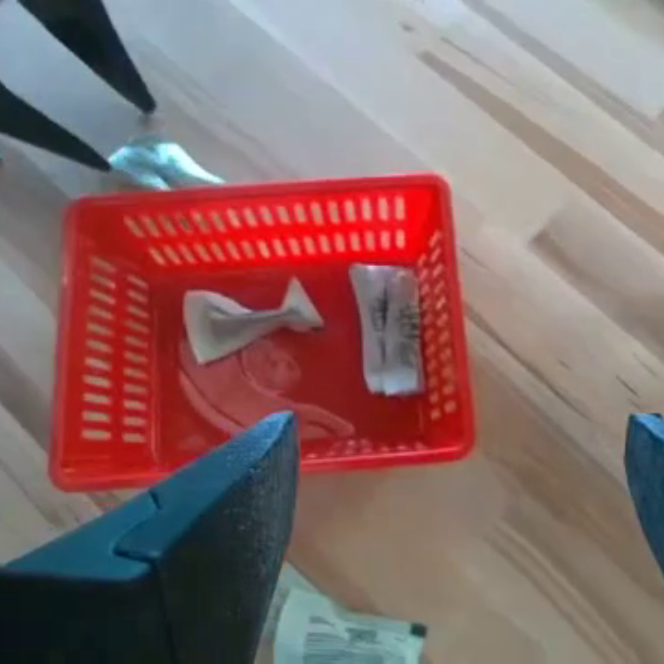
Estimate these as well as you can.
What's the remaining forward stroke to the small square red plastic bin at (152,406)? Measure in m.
0.143 metres

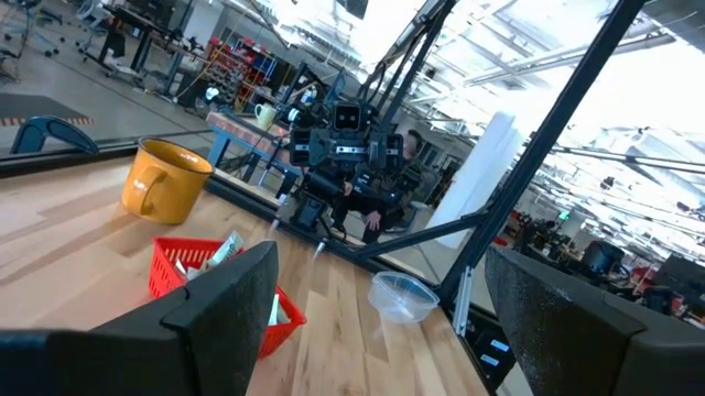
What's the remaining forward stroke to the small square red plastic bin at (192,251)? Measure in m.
0.268 metres

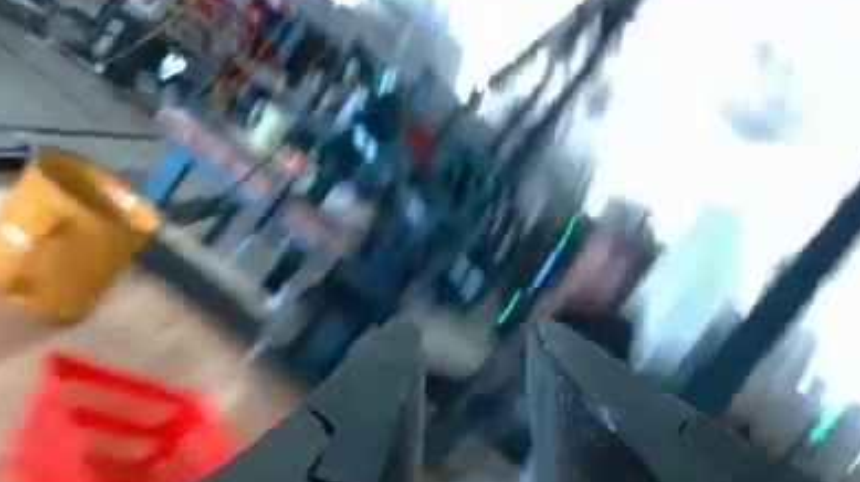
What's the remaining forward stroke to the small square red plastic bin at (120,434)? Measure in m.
0.268 metres

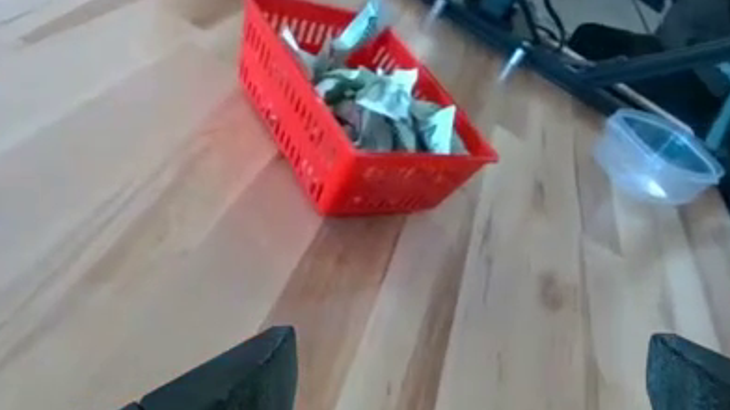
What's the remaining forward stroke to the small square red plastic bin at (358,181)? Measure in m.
0.216 metres

